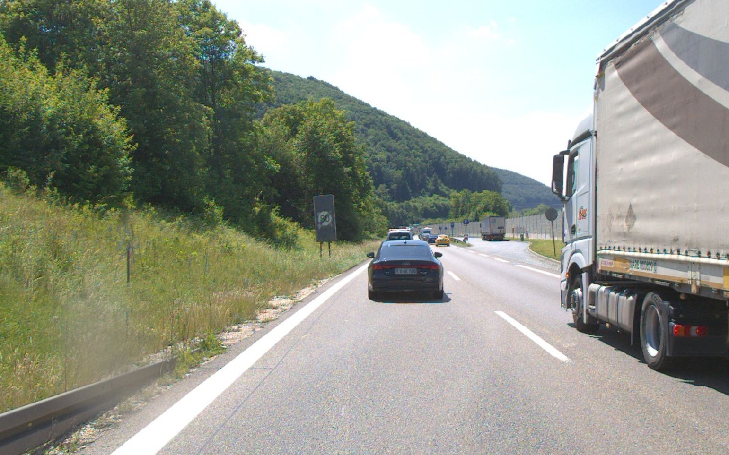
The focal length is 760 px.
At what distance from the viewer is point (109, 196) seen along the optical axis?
1095 inches

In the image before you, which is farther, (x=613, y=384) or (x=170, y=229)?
(x=170, y=229)

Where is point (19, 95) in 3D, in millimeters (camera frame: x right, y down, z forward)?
(-11726, -4280, 26422)

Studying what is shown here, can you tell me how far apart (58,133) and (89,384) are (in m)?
20.9

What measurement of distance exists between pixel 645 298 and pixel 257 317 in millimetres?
7959

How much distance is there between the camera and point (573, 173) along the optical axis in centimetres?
1307

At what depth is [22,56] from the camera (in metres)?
30.4

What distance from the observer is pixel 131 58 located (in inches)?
1382

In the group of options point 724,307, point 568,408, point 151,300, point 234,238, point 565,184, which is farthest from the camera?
point 234,238

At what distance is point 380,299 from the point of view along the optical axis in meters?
19.1

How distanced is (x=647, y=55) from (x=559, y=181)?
4007 millimetres

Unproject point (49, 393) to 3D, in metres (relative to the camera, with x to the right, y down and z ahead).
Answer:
(-2.52, 1.26, 6.18)

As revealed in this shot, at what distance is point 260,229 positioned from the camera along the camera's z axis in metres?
44.3

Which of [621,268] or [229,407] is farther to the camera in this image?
[621,268]

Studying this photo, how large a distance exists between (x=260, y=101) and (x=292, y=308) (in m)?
31.0

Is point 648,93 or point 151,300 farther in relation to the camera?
point 151,300

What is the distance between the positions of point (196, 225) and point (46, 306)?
2029cm

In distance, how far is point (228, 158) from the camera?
48.0 m

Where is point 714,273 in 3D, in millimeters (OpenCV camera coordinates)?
(3421, 428, 7366)

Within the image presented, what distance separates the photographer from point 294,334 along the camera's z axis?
12.1 meters

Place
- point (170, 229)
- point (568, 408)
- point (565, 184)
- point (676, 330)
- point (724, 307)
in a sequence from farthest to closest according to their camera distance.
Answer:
1. point (170, 229)
2. point (565, 184)
3. point (676, 330)
4. point (724, 307)
5. point (568, 408)

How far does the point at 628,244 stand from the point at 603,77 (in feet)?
8.82

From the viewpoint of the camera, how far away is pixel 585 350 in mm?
10487
